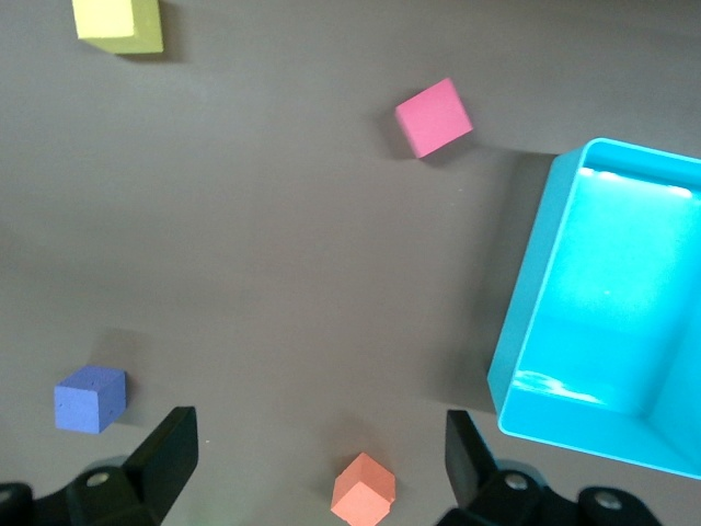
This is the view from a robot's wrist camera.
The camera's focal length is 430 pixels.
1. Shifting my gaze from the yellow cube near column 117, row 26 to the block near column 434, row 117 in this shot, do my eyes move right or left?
right
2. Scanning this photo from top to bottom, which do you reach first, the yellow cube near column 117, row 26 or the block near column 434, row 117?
the yellow cube
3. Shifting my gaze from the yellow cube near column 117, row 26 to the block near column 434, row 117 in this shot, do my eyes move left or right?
right
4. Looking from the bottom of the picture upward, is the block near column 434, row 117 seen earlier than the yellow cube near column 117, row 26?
yes
